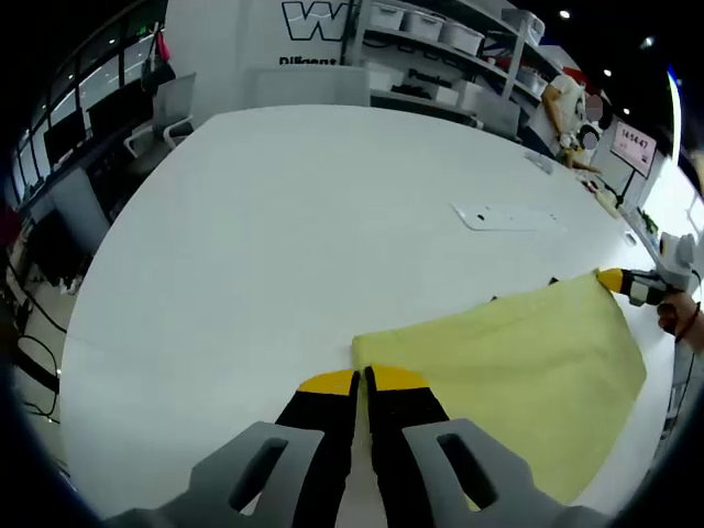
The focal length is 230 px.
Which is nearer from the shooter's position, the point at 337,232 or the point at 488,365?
the point at 488,365

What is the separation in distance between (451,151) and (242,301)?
47.6 centimetres

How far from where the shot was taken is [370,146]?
14.17 inches

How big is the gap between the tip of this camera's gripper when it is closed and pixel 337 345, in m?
0.016

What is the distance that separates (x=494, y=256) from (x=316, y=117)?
0.500 m

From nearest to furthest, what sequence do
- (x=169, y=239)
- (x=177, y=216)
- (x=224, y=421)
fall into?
(x=224, y=421)
(x=169, y=239)
(x=177, y=216)

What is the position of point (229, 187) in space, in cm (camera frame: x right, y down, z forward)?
(-15.3, -9.2, 23.9)

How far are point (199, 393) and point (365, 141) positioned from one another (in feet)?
1.380

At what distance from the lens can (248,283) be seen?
0.518ft

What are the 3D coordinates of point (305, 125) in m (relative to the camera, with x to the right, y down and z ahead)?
(-0.109, -0.289, 0.419)

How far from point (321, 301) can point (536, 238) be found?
0.977 feet

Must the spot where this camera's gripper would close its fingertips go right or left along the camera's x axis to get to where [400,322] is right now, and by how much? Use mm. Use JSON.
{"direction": "right", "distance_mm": 32}

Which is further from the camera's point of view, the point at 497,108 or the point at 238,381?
the point at 497,108

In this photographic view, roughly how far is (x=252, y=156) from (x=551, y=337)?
0.423 metres

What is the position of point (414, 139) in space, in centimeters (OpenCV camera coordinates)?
(12.0, -26.5, 43.5)

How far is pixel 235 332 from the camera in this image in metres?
0.131

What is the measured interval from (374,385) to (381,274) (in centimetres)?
9.9

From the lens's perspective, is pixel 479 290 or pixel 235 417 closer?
pixel 235 417

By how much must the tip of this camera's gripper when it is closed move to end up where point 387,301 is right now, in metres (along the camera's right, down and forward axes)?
(0.024, -0.024, 0.038)

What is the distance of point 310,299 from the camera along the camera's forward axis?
156mm

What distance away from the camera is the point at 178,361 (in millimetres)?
109

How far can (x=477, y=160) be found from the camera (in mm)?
424

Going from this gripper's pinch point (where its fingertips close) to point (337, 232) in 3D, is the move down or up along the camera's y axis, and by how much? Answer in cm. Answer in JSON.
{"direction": "up", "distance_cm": 7.8}

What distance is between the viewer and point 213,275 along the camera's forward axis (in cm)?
15.7

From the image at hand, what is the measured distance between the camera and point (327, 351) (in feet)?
0.438

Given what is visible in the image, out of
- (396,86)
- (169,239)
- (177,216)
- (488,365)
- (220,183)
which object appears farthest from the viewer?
(396,86)

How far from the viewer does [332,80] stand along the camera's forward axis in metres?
0.618
